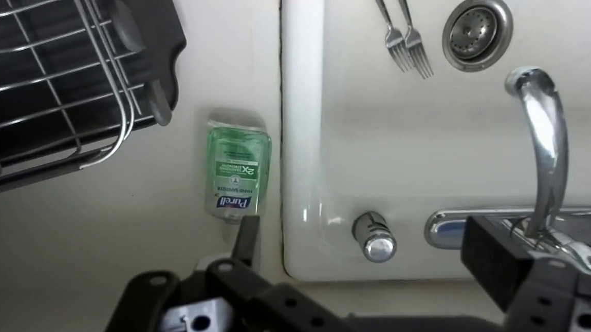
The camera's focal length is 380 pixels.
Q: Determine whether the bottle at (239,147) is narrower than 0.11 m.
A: yes
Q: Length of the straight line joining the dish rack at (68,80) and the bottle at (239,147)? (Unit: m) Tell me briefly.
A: Straight line: 0.178 m.
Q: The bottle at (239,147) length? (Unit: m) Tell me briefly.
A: It measures roughly 0.113 m.
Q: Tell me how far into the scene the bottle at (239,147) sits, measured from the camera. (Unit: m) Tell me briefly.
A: Looks like 0.412 m.
